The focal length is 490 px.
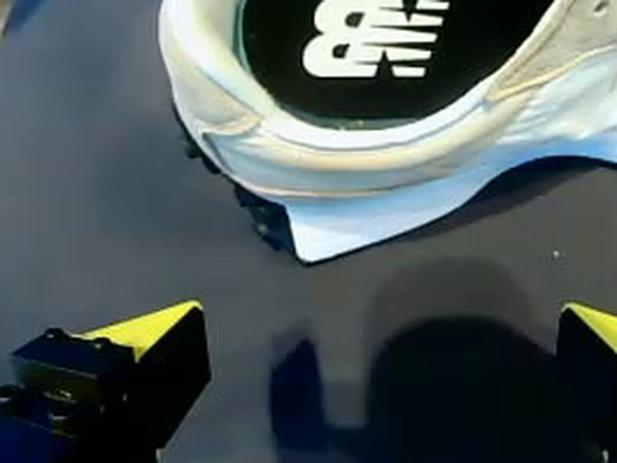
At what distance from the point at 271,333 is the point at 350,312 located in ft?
0.121

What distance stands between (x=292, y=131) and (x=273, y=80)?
0.019 m

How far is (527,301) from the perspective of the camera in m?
0.187

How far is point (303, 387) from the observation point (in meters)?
0.207

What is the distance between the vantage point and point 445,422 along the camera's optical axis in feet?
0.616

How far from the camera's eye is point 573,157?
189mm

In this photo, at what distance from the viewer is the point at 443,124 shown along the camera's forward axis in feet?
0.398

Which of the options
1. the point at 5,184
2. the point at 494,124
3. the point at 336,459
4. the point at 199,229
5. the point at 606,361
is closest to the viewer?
the point at 606,361

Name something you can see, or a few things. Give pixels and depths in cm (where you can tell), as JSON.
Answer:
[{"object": "black insole", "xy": [352, 40], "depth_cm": 14.2}, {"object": "shoe", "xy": [539, 8]}]

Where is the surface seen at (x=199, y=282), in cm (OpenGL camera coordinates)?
(-5.2, -2.5, -22.9)

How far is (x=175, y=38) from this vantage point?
0.376ft

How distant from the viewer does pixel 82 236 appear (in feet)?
0.834

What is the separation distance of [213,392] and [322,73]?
0.502 feet

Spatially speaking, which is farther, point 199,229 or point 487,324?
point 199,229

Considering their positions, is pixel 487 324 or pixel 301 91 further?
pixel 487 324

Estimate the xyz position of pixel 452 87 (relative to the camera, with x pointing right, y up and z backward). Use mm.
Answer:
(43, 43, -137)

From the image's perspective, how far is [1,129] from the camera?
29.5 cm

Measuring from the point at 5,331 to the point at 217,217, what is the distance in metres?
0.167
